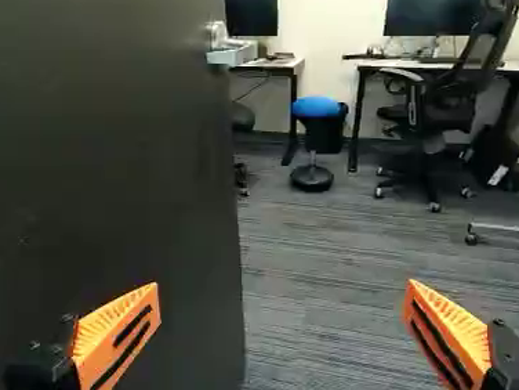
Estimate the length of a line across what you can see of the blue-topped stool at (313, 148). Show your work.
Actual size ≈ 61.6 cm
Endpoints: (308, 191), (321, 97)
Size in the image = √((321 − 308)² + (191 − 97)²) = 95 px
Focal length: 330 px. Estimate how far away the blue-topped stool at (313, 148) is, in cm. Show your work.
Distance from the camera = focal length × actual size / size in the image = 330 × 61.6 / 95 = 214.0 cm
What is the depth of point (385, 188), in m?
2.336
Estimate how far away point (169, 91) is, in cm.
41.5
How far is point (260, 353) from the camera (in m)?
1.173
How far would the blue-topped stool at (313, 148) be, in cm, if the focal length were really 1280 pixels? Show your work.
Distance from the camera = focal length × actual size / size in the image = 1280 × 61.6 / 95 = 830.0 cm
